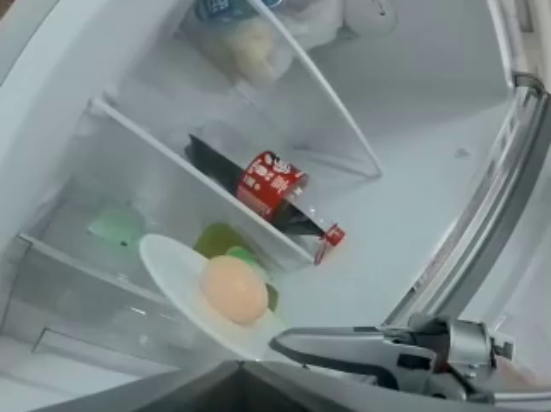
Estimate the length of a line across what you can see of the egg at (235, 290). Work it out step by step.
Actual size: about 5.4 cm
Opposite edges: (207, 262), (260, 315)
Size in pixels = sqrt((260 - 207)^2 + (315 - 262)^2) = 75 px
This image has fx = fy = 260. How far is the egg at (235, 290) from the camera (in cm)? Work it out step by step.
Depth = focal length * actual size / size in pixels = 260 * 5.4 / 75 = 18.7 cm
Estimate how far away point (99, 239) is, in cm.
36.3
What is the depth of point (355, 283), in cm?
37.6
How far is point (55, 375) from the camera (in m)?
0.270
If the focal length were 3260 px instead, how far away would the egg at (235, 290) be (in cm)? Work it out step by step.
Depth = focal length * actual size / size in pixels = 3260 * 5.4 / 75 = 234.7 cm
